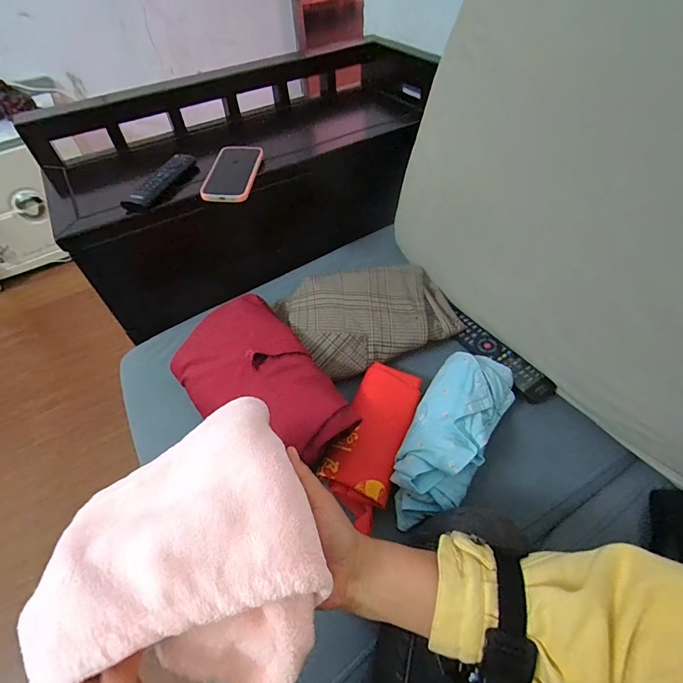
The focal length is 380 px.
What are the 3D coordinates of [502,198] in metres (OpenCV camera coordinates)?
(0.227, -0.201, 0.540)

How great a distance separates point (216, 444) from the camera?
0.338m

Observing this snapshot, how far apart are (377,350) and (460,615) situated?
0.400 m

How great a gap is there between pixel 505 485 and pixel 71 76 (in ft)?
7.328

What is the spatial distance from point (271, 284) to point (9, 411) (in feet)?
3.478

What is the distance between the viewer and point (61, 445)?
1.090 meters

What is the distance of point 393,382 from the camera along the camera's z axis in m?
0.602

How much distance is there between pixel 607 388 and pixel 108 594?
58.0cm

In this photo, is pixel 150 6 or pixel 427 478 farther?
pixel 150 6

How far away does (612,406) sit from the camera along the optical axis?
516 millimetres

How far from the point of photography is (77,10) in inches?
61.26

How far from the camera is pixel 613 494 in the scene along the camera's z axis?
0.523 metres

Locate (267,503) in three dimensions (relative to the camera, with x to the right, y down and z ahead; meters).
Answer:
(-0.057, 0.125, 0.295)

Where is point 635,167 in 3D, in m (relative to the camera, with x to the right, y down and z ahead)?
(0.241, -0.143, 0.315)

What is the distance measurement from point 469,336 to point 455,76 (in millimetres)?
401

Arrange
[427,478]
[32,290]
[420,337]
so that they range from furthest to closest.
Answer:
[32,290] → [420,337] → [427,478]

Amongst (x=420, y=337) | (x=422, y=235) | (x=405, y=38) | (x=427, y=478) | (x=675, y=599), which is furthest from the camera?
(x=405, y=38)

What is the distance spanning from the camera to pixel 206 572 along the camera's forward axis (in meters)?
0.264

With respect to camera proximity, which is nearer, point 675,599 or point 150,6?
point 675,599

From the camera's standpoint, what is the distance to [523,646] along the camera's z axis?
287 mm

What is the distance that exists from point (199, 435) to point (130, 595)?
5.24 inches

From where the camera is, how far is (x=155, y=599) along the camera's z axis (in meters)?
0.249

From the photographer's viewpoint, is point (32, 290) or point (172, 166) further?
point (32, 290)
